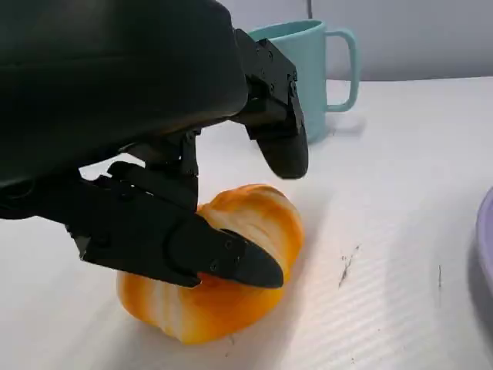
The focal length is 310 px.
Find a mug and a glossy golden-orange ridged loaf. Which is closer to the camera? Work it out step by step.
Mug: pixel (300, 38), depth ≈ 23.1 cm
Glossy golden-orange ridged loaf: pixel (206, 312), depth ≈ 12.8 cm
Depths: 12.8 < 23.1
Closer: glossy golden-orange ridged loaf
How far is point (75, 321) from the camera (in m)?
0.174
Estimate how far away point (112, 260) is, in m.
0.087
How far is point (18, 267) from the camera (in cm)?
22.6
